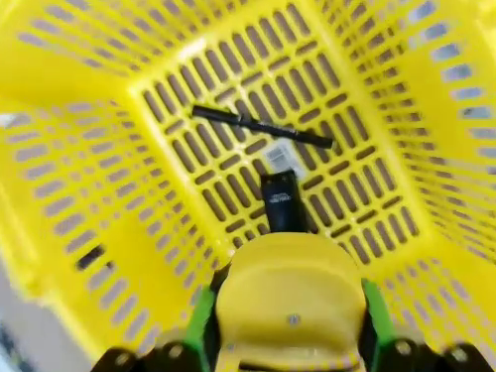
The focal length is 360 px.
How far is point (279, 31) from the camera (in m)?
0.297
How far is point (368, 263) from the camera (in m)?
0.341
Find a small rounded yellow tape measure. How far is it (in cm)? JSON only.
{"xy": [290, 301], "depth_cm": 11.8}
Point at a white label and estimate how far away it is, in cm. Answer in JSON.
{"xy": [282, 156], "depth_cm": 31.6}
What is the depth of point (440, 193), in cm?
27.3
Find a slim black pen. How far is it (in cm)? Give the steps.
Location: (260, 128)
Edge pixels: (193, 108), (332, 145)
Apparent size = sqrt((332 - 193)^2 + (145 - 108)^2) = 144 px
True size ≈ 12.5 cm
Depth = focal length * true size / apparent size = 360 * 12.5 / 144 = 31.2 cm
